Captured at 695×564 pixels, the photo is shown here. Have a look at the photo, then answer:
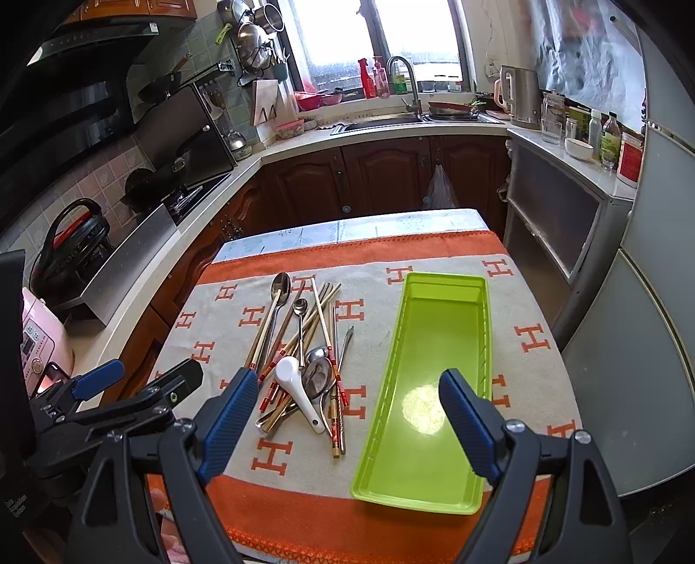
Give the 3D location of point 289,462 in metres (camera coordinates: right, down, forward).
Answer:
(-0.069, 0.190, 0.263)

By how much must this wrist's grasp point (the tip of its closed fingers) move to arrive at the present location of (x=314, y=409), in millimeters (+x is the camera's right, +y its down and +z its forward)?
(-43, 100, 178)

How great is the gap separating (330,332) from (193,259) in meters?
0.492

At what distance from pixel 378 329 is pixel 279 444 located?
0.677 feet

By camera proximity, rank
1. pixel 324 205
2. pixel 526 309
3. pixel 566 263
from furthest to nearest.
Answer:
pixel 324 205 > pixel 566 263 > pixel 526 309

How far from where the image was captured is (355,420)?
289 millimetres

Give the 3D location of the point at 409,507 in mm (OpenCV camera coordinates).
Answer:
(53, 180, 173)

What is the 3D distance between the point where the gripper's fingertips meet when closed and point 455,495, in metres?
0.209

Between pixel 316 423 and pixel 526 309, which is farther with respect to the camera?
pixel 526 309

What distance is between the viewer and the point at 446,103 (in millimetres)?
915

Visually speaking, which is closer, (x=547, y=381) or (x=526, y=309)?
(x=547, y=381)

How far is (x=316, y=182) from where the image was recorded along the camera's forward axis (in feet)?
3.533

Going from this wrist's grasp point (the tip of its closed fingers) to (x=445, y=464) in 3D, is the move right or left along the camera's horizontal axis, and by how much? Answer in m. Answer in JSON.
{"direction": "right", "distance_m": 0.101}

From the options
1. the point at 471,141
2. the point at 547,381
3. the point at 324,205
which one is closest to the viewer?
the point at 547,381

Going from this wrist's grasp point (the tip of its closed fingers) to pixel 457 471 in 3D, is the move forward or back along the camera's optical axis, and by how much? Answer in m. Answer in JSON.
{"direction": "forward", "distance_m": 0.090}

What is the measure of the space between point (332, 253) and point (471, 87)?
151.8cm

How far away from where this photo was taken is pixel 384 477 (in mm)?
233

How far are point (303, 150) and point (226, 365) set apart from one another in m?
0.932

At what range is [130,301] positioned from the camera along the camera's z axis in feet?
1.350

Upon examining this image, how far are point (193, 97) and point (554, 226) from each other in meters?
1.382

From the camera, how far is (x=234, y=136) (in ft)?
3.348

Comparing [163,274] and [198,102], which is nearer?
[163,274]

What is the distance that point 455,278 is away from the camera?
0.356 m

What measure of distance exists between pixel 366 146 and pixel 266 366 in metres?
0.944

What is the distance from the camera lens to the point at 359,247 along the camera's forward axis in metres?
0.521

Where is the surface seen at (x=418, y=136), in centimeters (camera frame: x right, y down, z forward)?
(28.3, -65.3, 89.5)

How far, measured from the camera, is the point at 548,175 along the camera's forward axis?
0.631 meters
